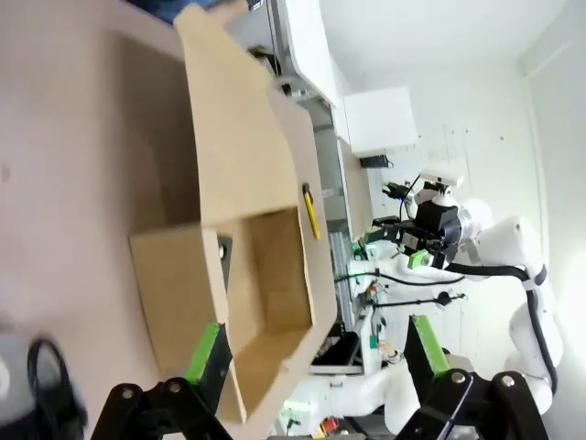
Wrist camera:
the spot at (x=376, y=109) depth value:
1.93 metres
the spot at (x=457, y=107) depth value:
2.72 metres
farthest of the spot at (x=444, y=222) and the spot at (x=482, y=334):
the spot at (x=482, y=334)
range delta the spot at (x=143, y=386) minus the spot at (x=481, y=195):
-2.52 metres
